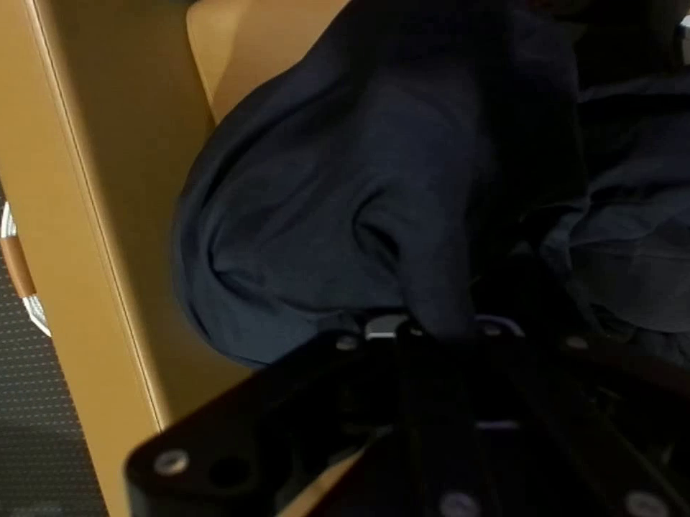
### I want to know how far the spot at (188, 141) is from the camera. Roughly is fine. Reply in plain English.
The spot at (188, 141) is at a depth of 628 millimeters.

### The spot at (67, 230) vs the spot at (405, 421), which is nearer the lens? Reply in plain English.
Of the spot at (67, 230) and the spot at (405, 421), the shallower in depth is the spot at (405, 421).

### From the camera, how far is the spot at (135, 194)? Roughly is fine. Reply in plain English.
From the look of it, the spot at (135, 194) is 530 millimeters from the camera.

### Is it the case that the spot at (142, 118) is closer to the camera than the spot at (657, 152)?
No.

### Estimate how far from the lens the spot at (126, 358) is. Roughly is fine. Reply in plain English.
The estimated depth of the spot at (126, 358) from the camera is 514 millimeters.

